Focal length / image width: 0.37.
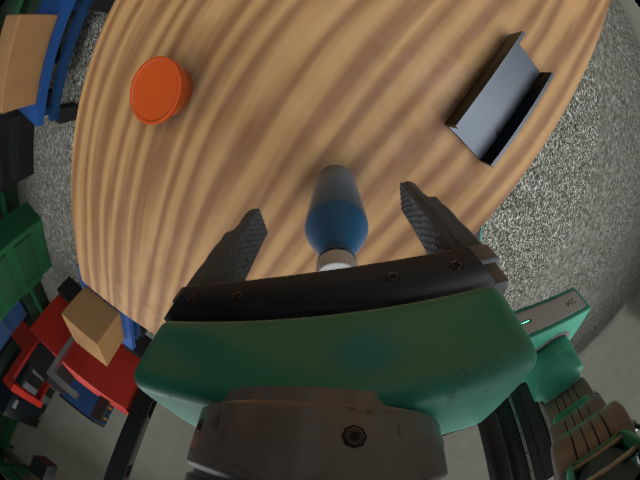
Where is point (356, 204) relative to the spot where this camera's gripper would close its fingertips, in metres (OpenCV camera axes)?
(0.025, -0.007, 0.026)

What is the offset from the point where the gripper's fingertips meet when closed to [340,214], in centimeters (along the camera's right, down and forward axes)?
(0.9, 0.4, 1.1)

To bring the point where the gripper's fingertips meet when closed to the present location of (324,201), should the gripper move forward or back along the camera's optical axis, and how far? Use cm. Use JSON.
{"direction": "forward", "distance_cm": 2.4}

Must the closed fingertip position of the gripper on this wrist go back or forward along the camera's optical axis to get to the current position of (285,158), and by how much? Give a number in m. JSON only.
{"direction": "forward", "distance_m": 0.148}

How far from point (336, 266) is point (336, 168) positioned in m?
0.191

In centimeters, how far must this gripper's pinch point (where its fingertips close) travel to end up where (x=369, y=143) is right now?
18.3

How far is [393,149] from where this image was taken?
31.6 centimetres

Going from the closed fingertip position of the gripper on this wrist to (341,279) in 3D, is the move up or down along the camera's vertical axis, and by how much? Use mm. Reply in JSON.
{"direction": "down", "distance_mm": 37}

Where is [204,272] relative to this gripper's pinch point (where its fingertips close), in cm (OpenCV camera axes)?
(-6.8, 4.2, -7.0)

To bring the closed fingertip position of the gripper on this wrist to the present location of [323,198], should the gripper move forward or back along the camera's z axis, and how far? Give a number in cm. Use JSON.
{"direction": "forward", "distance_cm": 3.2}

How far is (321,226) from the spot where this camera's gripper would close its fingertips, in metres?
0.018

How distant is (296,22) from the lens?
22.7cm

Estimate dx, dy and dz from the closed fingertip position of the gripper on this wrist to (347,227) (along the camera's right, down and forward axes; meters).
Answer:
(0.014, 0.015, 0.004)

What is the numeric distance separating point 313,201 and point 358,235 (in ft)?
0.206

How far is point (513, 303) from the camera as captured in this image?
1619mm

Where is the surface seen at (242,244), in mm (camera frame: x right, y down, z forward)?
(-50, 3, 147)

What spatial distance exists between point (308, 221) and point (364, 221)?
49mm

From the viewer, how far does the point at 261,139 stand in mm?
318

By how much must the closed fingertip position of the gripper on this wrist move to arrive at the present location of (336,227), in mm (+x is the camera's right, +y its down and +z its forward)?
(5, 15, 3)

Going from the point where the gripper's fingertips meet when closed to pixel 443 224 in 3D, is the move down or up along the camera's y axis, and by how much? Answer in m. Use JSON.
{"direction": "down", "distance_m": 0.017}
